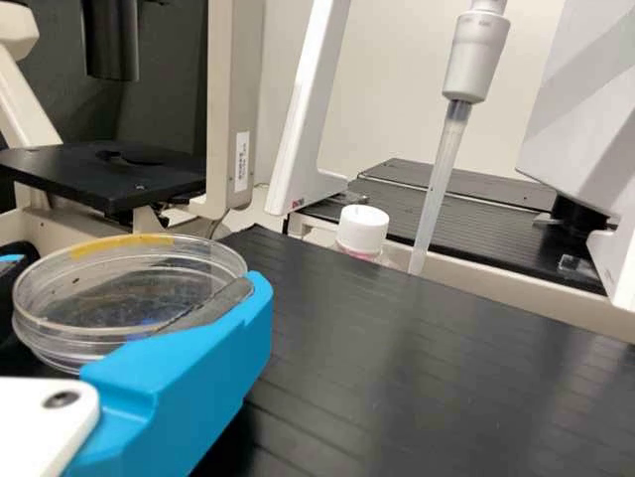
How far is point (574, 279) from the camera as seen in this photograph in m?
0.362

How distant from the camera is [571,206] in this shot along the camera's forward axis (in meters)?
0.497

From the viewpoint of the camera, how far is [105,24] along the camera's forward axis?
376mm

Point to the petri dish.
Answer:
[120, 292]

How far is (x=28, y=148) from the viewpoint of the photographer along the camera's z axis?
1.511ft

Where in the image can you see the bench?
(427, 389)

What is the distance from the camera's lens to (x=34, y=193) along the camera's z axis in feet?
1.518

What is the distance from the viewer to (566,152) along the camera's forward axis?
46.0 cm
